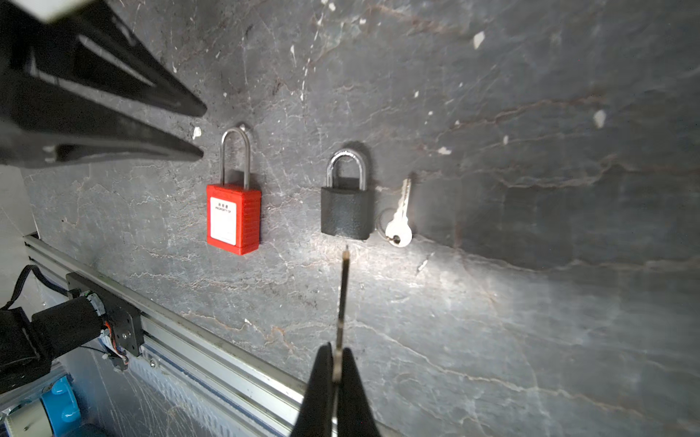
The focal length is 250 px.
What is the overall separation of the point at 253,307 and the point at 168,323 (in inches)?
6.12

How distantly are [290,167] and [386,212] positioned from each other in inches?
2.91

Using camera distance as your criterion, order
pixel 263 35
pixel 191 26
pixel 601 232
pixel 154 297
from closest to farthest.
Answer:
pixel 601 232
pixel 263 35
pixel 191 26
pixel 154 297

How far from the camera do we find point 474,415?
152 mm

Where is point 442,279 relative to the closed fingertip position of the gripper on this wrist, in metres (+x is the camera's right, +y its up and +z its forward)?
(0.064, 0.017, 0.049)

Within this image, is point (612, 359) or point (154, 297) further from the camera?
point (154, 297)

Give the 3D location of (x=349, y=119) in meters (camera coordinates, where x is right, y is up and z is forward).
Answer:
(0.008, 0.056, 0.148)

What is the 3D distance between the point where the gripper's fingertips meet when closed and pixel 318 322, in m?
0.10

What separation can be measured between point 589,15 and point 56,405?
93.1 cm

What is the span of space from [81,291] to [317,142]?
0.47 meters

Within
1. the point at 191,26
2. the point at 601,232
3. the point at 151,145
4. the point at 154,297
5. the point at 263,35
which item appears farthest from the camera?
the point at 154,297

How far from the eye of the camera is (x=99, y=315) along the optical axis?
0.35 meters

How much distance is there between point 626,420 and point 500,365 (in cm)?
5.2

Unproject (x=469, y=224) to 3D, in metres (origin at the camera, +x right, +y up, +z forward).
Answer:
(0.072, -0.003, 0.131)

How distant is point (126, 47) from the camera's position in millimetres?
116

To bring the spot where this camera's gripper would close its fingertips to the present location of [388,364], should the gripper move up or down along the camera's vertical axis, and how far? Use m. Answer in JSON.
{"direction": "down", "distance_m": 0.045}

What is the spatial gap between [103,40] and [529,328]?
0.790ft

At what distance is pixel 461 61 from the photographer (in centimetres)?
11.8

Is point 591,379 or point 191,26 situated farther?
point 191,26

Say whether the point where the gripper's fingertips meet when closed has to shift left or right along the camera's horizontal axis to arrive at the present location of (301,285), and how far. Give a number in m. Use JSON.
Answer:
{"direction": "left", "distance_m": 0.025}

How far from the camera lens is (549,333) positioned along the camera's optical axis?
0.12m

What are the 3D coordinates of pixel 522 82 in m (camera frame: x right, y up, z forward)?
(0.084, 0.057, 0.110)

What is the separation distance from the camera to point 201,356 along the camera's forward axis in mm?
283

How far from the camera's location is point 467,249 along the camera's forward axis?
0.13m

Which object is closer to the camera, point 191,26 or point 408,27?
point 408,27

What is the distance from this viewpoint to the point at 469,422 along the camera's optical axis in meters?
0.15

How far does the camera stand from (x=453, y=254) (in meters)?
0.14
